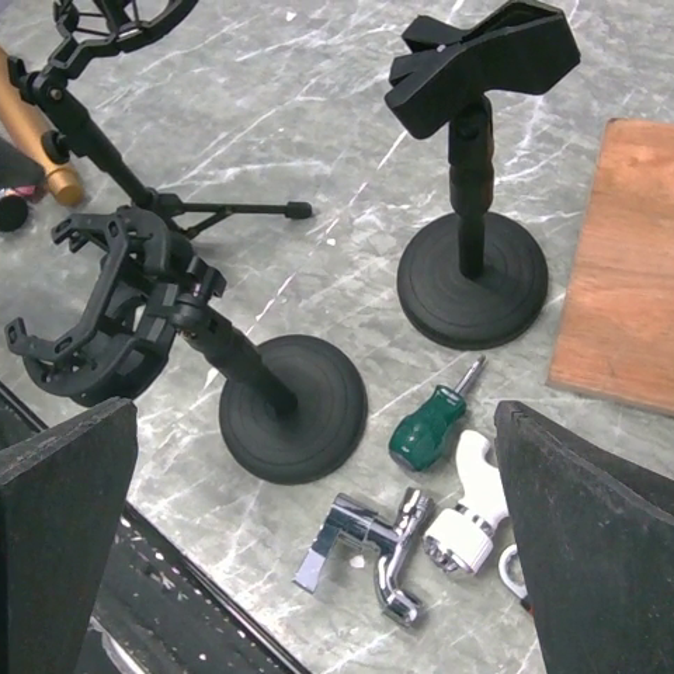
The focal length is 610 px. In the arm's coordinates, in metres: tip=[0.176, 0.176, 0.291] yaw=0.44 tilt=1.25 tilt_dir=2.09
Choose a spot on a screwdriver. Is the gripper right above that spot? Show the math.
Screwdriver: at (421, 431)
Where the gripper would land: (417, 509)
Gap right in the picture ≈ 0.006 m
Gap up in the picture ≈ 0.047 m
Picture right, in the arm's axes = (cos(yaw), sin(yaw)) = (cos(0.44), sin(0.44)) = (0.905, 0.426)
Picture up, in the arm's axes = (-sin(yaw), cos(yaw)) = (-0.426, 0.905)
Move = gap right * picture right + gap up * picture up = 0.006 * (0.905, 0.426) + 0.047 * (-0.426, 0.905) = (-0.015, 0.045) m
Goal = tip + move = (0.176, 0.176) + (-0.015, 0.045) = (0.161, 0.221) m
Length of the move = sqrt((-0.015)^2 + 0.045^2) = 0.047 m
Lined up (within 0.02 m)? 0.047 >= 0.02, so no
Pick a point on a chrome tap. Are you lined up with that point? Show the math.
Chrome tap: at (355, 525)
Where the gripper would land: (417, 509)
Gap right in the picture ≈ -0.040 m
Gap up in the picture ≈ -0.011 m
Picture right, in the arm's axes = (cos(yaw), sin(yaw)) = (cos(0.44), sin(0.44)) = (0.905, 0.426)
Picture up, in the arm's axes = (-sin(yaw), cos(yaw)) = (-0.426, 0.905)
Move = gap right * picture right + gap up * picture up = -0.040 * (0.905, 0.426) + (-0.011) * (-0.426, 0.905) = (-0.032, -0.027) m
Goal = tip + move = (0.176, 0.176) + (-0.032, -0.027) = (0.144, 0.149) m
Length of the move = sqrt((-0.032)^2 + (-0.027)^2) = 0.042 m
Lined up (within 0.02 m)? 0.042 >= 0.02, so no
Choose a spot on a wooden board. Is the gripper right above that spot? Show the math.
Wooden board: at (636, 340)
Where the gripper would land: (417, 509)
Gap right in the picture ≈ 0.151 m
Gap up in the picture ≈ 0.107 m
Picture right, in the arm's axes = (cos(yaw), sin(yaw)) = (cos(0.44), sin(0.44)) = (0.905, 0.426)
Picture up, in the arm's axes = (-sin(yaw), cos(yaw)) = (-0.426, 0.905)
Move = gap right * picture right + gap up * picture up = 0.151 * (0.905, 0.426) + 0.107 * (-0.426, 0.905) = (0.091, 0.161) m
Goal = tip + move = (0.176, 0.176) + (0.091, 0.161) = (0.267, 0.337) m
Length of the move = sqrt(0.091^2 + 0.161^2) = 0.185 m
Lined up (within 0.02 m)? 0.185 >= 0.02, so no
